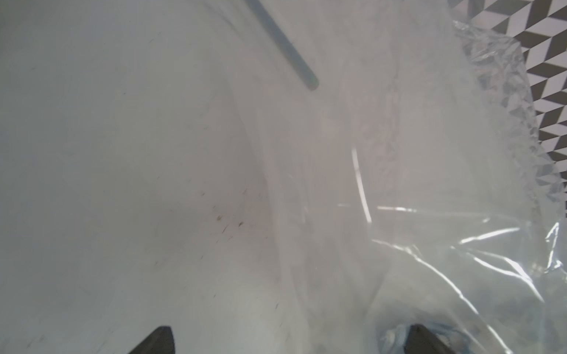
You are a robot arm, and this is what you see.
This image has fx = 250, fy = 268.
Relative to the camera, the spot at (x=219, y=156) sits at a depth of 17.3 centimeters.
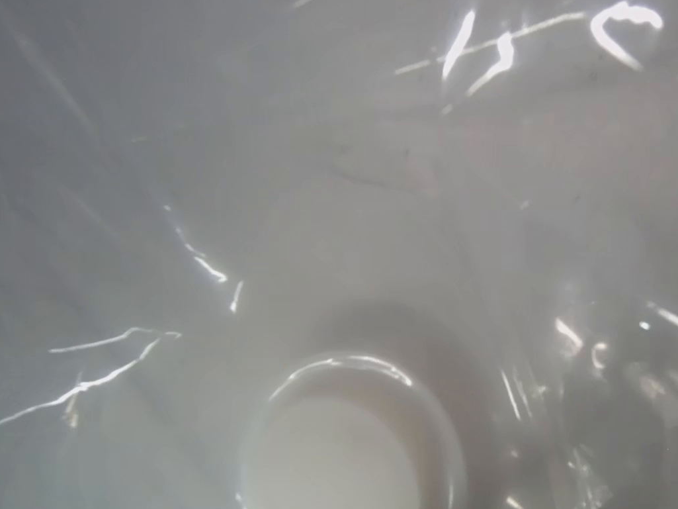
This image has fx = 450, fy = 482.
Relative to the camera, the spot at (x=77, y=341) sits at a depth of 14.7 centimeters.
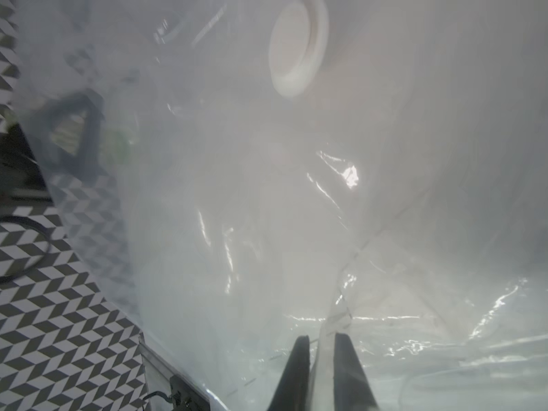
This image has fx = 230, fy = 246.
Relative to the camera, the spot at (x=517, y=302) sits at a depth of 9.8 centimeters.
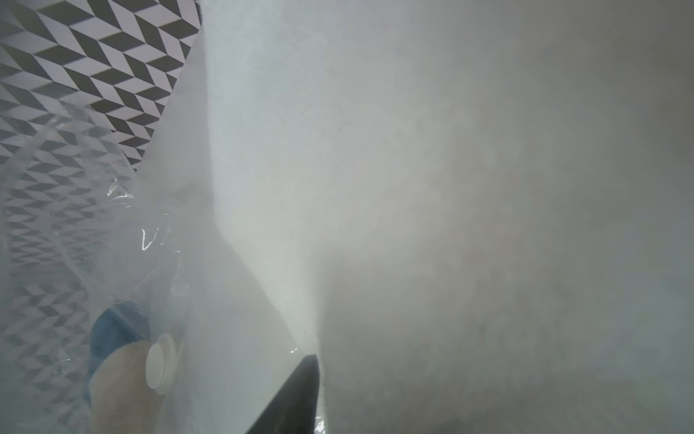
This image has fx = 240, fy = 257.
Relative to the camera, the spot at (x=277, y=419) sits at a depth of 6.1 centimeters.
